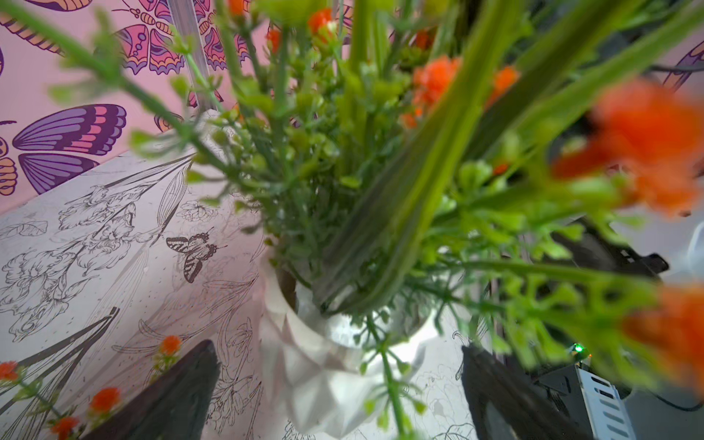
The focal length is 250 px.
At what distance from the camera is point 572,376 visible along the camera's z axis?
10.21 inches

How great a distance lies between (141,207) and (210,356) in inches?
16.37

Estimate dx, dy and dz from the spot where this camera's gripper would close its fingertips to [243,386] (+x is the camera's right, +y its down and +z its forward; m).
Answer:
(-0.096, 0.109, 0.149)

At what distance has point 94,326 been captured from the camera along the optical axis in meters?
0.270

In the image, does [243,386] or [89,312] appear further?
[89,312]

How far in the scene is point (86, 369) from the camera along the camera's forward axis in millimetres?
243

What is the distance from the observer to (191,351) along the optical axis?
0.084 metres

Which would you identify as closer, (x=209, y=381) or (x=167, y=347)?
(x=209, y=381)

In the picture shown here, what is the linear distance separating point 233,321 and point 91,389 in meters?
0.128

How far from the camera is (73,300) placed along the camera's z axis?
0.287 meters

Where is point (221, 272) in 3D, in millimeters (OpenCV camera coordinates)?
(-158, 72, 329)

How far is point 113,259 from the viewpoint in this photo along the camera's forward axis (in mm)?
329

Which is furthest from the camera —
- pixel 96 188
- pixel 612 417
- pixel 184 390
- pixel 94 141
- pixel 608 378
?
pixel 94 141

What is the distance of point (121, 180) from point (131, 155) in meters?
0.077

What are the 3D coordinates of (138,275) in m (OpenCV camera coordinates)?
(-0.258, 0.073, 0.315)

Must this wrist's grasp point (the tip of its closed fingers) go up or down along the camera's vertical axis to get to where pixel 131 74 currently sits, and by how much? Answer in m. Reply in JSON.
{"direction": "up", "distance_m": 0.316}

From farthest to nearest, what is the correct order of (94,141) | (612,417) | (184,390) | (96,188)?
(94,141) > (96,188) > (612,417) > (184,390)

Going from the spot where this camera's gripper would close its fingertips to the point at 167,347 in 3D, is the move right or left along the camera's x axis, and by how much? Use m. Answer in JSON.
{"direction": "left", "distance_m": 0.184}

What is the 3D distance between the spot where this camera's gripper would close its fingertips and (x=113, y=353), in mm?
295

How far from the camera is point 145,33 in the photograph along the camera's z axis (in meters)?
0.498

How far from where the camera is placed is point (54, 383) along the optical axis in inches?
9.15

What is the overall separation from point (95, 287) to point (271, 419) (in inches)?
10.31

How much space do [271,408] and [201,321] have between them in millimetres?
122

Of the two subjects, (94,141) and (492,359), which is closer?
(492,359)

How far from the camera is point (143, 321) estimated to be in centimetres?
27.9

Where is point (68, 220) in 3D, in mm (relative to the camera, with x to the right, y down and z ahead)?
(-404, 8, 365)

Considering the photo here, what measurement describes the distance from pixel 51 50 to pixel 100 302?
1.290 feet
